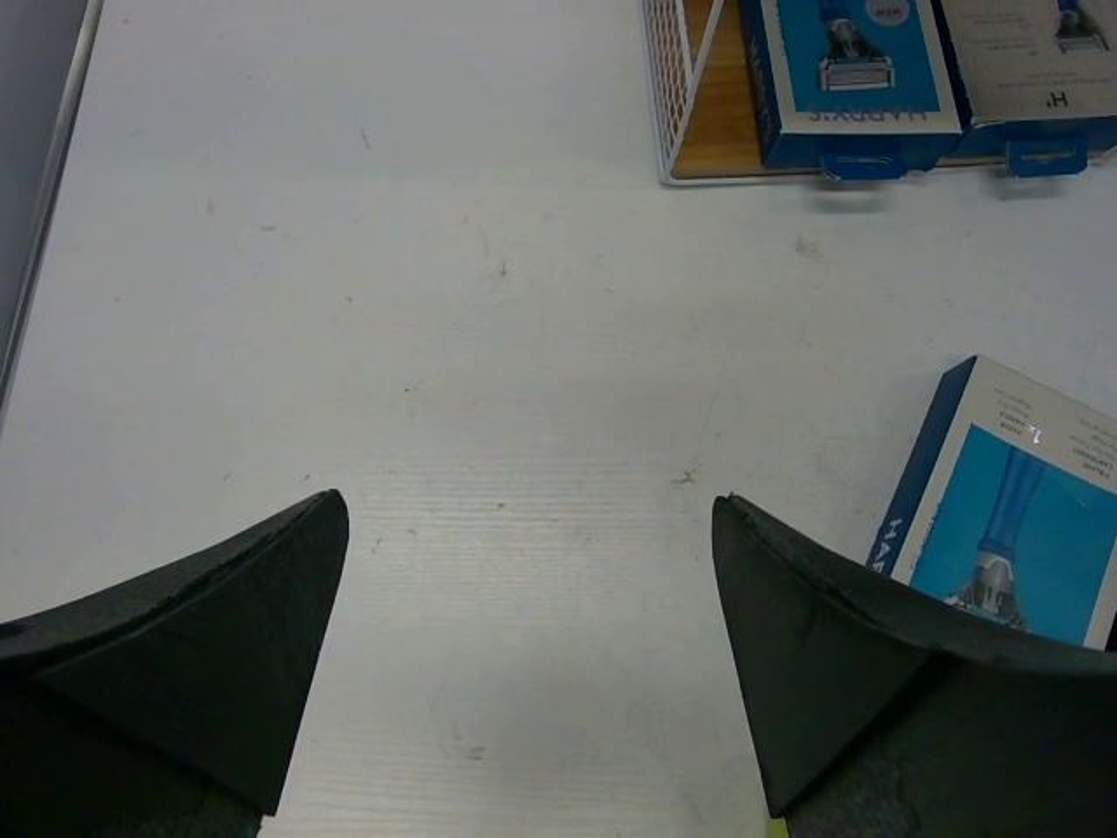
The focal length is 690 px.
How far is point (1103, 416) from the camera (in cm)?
37.7
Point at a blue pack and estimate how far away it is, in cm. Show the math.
Position in the image: (850, 77)
Endpoints: (754, 89), (950, 89)
Apparent size = 950 − 754 = 196 px
Actual size ≈ 11.7 cm
Distance = focal length × actual size ÷ apparent size = 690 × 11.7 ÷ 196 = 41.2 cm
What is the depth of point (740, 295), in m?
0.43
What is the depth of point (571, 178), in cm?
44.7
